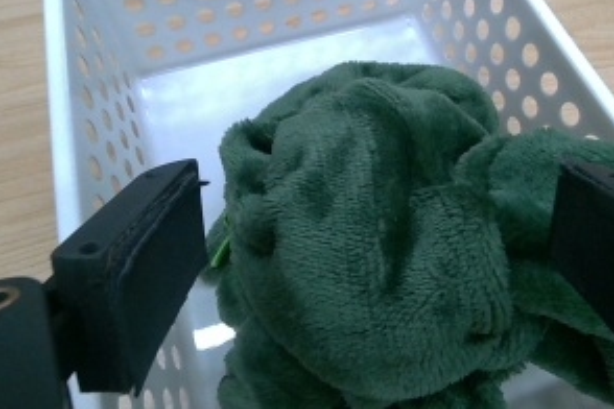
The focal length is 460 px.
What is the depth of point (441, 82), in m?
0.180
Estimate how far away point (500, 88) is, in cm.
19.6
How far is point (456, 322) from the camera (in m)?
0.098
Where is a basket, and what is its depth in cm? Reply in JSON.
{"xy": [174, 57], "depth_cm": 22.6}
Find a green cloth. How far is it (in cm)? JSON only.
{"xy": [395, 299], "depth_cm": 9.7}
